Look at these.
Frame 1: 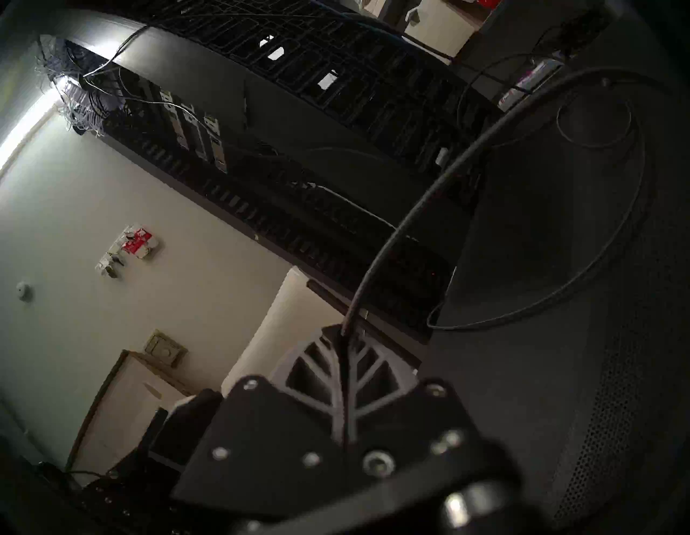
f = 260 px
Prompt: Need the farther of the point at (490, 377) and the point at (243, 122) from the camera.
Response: point at (243, 122)

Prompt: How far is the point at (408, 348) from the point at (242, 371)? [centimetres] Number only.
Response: 71

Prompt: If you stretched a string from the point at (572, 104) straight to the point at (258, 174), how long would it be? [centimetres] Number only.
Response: 98

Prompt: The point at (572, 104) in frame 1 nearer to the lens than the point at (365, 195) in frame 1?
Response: yes

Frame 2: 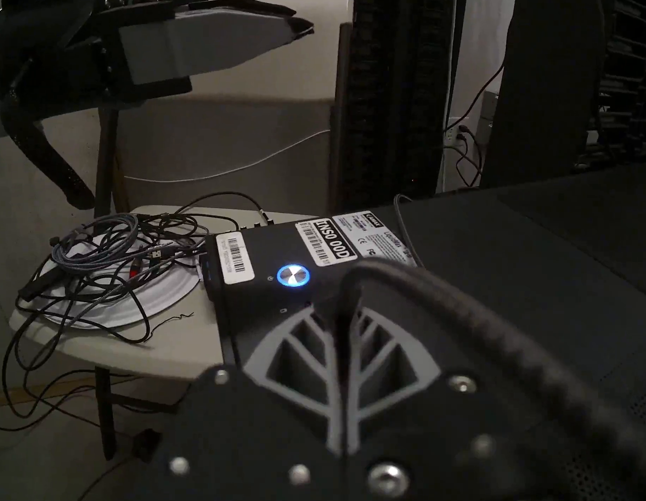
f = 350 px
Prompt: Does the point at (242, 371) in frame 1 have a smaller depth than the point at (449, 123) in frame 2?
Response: yes

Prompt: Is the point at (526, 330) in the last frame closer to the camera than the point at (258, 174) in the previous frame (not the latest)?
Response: yes

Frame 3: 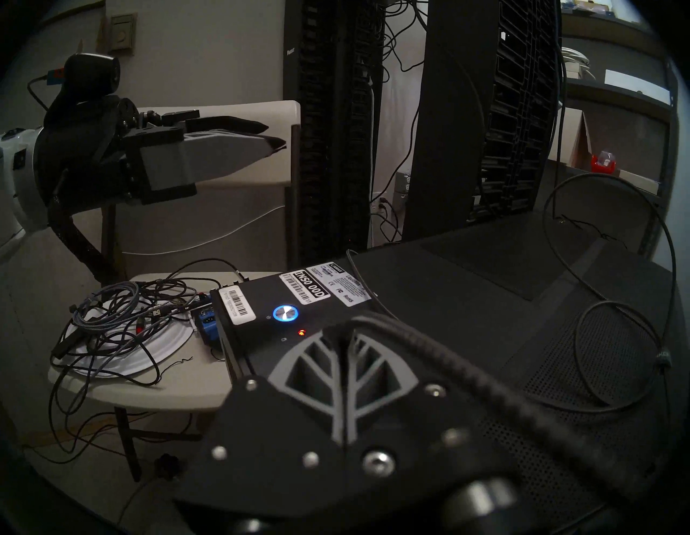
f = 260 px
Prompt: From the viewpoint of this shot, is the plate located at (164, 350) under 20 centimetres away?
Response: no

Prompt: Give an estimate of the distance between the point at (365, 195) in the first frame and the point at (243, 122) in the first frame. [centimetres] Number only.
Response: 26

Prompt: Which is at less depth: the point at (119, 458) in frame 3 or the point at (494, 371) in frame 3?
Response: point at (494, 371) in frame 3

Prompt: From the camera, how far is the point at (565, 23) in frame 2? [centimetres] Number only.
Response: 30

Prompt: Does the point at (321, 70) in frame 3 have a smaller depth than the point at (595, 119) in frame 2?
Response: no

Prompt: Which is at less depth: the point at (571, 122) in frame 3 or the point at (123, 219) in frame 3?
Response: point at (123, 219) in frame 3

